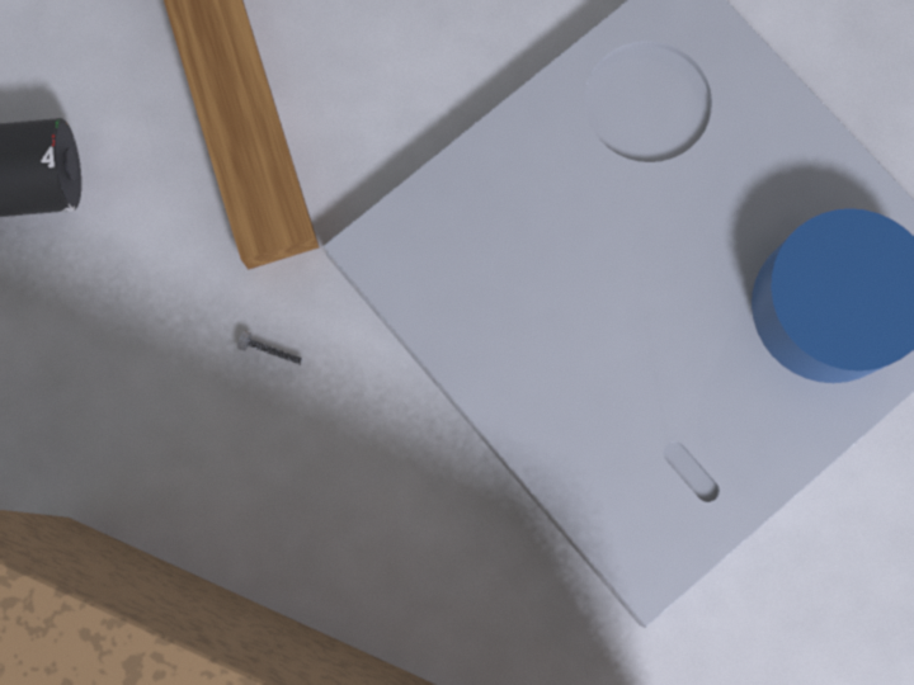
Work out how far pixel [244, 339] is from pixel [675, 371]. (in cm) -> about 15.2 centimetres
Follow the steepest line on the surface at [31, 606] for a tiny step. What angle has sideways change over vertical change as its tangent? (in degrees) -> about 90 degrees
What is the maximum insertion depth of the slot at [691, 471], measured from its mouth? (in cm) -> about 0.4 centimetres
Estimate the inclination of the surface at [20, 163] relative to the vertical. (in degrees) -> about 78 degrees
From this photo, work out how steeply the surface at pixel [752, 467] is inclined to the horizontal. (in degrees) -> about 0 degrees
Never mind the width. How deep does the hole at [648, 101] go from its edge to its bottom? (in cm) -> about 0.4 centimetres
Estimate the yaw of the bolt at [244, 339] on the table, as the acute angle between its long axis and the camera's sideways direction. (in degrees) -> about 20 degrees
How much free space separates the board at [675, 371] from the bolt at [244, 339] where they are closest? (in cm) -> about 3.0 centimetres
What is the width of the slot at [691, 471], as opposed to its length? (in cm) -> about 0.8 centimetres
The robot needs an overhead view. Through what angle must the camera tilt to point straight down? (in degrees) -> about 10 degrees
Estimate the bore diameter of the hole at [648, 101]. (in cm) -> about 4.6 centimetres
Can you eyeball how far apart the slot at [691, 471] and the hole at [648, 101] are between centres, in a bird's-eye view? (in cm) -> about 13.3 centimetres
